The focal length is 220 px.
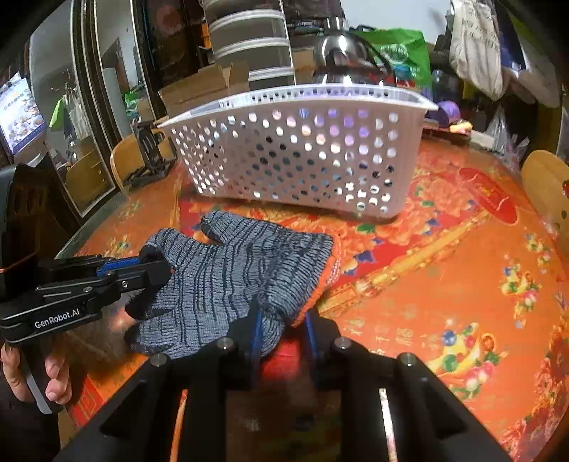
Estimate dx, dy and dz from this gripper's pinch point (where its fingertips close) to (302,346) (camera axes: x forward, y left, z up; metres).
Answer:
(0.006, -0.012, -0.032)

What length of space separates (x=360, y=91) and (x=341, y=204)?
0.687ft

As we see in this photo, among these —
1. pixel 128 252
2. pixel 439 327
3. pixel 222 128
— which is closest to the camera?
pixel 439 327

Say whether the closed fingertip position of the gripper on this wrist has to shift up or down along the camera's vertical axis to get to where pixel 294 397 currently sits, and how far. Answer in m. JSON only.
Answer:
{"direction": "down", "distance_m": 0.058}

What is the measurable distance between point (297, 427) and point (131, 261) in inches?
6.69

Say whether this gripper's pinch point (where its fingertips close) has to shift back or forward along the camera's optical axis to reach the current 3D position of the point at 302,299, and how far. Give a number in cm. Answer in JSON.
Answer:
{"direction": "back", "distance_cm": 2.3}

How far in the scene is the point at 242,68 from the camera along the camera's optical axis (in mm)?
395

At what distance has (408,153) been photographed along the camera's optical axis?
0.472 feet

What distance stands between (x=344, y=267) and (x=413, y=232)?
86 mm

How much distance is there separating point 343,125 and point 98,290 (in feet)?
0.661

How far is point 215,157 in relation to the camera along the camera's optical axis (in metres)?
0.218

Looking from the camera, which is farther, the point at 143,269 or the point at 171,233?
the point at 171,233

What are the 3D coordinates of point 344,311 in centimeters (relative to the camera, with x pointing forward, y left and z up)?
(14.9, -4.5, -4.9)

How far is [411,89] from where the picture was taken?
649 mm

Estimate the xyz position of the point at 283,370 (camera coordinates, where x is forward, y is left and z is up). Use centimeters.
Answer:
(12.5, -0.1, -8.2)

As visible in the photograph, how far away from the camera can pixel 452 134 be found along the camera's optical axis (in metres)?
0.359

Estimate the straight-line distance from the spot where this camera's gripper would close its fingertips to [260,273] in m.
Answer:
0.024

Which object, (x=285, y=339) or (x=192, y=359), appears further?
(x=285, y=339)

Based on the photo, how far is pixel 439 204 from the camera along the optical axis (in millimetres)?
218

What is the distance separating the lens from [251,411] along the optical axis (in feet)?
0.348

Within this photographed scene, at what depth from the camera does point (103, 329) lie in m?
0.156

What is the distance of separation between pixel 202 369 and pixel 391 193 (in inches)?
7.52

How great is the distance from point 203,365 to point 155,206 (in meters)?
0.327

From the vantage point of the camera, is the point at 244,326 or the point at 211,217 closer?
the point at 244,326

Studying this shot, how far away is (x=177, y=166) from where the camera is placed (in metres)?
0.441

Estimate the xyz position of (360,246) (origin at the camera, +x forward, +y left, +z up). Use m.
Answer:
(0.190, -0.071, -0.003)

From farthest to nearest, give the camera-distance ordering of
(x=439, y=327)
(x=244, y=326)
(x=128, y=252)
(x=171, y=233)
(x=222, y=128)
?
(x=128, y=252) → (x=222, y=128) → (x=171, y=233) → (x=439, y=327) → (x=244, y=326)
